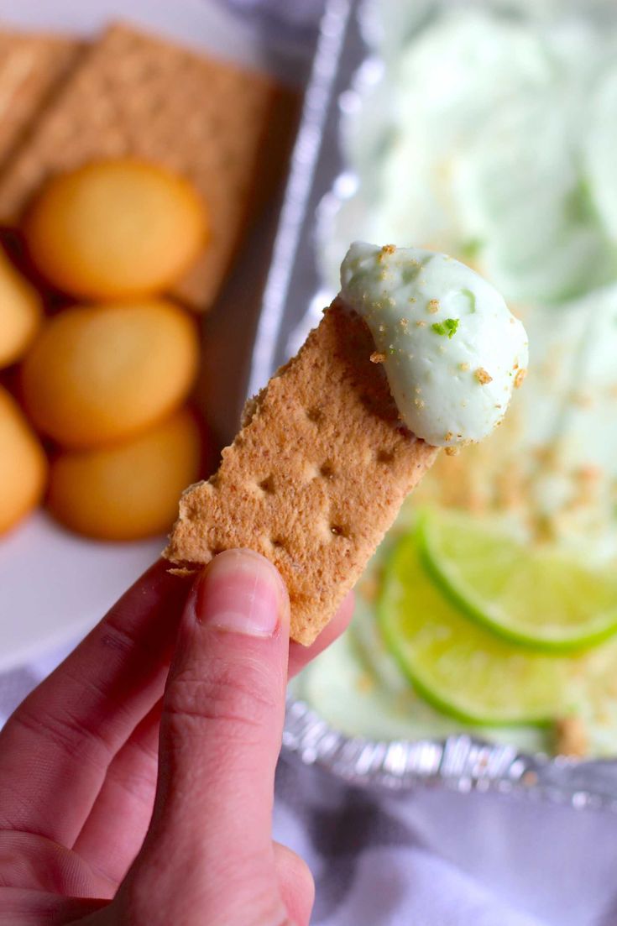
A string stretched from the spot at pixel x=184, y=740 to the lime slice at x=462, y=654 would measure 129 mm.
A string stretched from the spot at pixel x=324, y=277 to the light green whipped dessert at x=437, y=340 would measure 144 mm.
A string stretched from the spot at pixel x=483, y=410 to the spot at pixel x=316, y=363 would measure 28 mm.
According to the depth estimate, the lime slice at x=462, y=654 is 315 mm from the camera.
